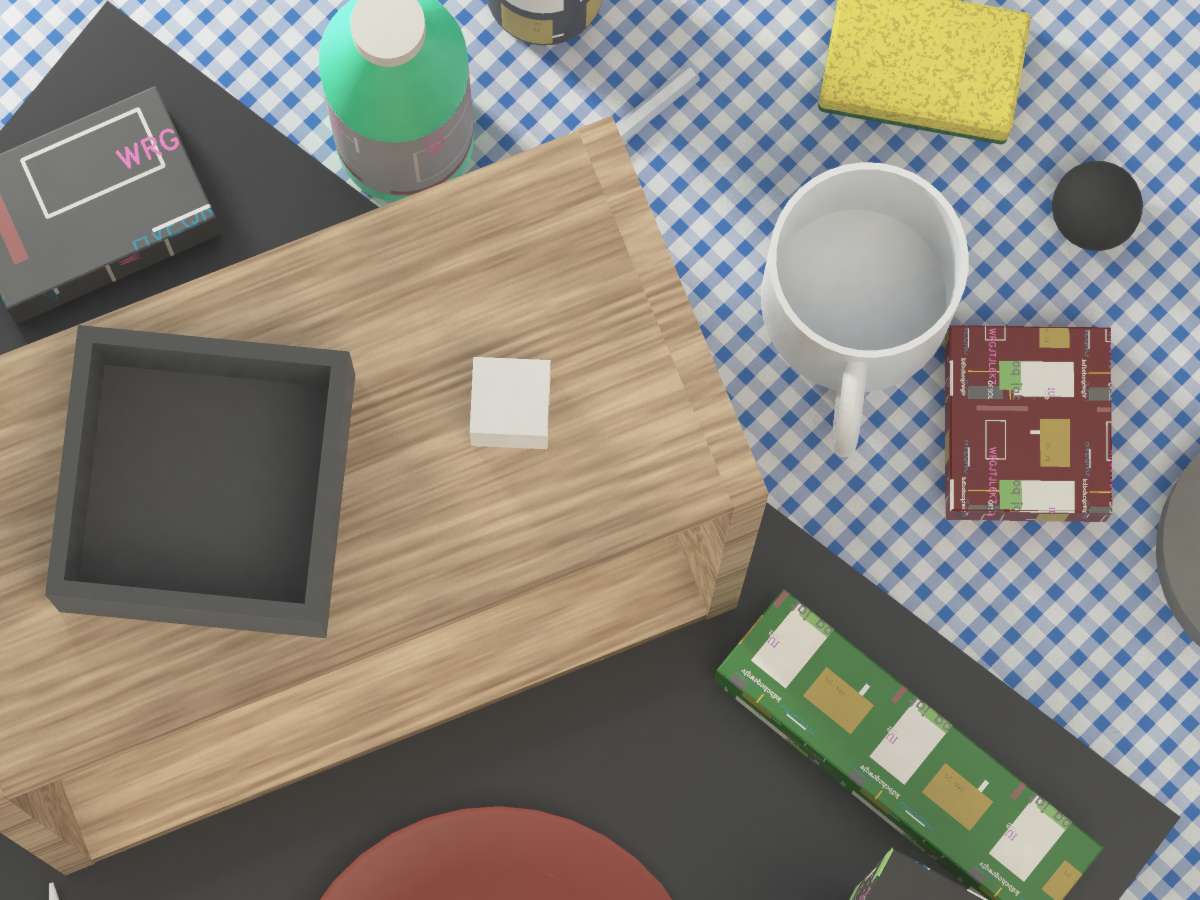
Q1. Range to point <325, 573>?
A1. 1.54 m

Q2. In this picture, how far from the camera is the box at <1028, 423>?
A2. 1.88 m

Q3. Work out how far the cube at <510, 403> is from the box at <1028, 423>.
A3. 0.38 m

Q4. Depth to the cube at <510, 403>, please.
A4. 1.56 m

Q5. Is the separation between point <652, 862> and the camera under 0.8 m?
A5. nope

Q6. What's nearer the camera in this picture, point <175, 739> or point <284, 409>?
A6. point <284, 409>

